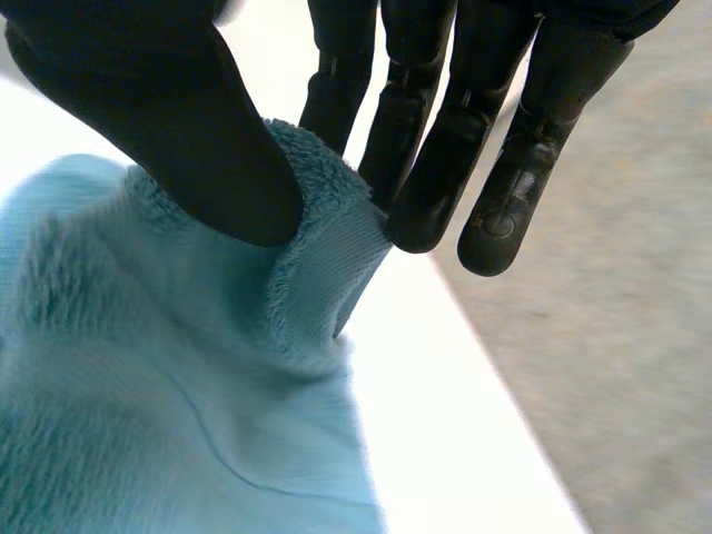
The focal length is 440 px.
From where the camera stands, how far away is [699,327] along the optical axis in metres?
0.52

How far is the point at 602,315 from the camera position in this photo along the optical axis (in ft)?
1.94

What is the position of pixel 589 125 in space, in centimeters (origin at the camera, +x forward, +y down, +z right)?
(70.1, -22.3, 38.2)

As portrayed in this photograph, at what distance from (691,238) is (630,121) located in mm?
211

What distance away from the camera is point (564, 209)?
679mm

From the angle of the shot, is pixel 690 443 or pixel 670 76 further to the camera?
pixel 670 76

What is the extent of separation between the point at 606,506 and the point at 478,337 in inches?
10.51

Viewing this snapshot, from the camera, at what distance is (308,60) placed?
640mm

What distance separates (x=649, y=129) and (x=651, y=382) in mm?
365

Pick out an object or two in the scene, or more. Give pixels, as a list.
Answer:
- towel (146, 389)

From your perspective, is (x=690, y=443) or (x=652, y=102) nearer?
(x=690, y=443)

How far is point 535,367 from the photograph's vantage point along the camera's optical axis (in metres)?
0.62

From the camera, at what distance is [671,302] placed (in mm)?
546

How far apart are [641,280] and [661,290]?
2.6 cm

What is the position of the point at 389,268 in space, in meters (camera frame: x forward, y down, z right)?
(0.618, 0.007, 0.053)

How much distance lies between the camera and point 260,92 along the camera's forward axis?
640 mm

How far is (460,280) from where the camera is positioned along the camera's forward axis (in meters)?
0.75
